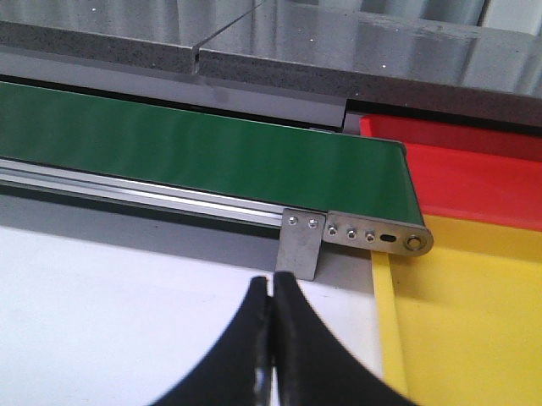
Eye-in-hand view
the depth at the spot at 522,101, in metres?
0.546
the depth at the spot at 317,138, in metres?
0.430
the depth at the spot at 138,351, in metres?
0.282
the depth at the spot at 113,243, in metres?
0.371
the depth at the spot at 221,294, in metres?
0.330
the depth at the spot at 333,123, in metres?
0.631
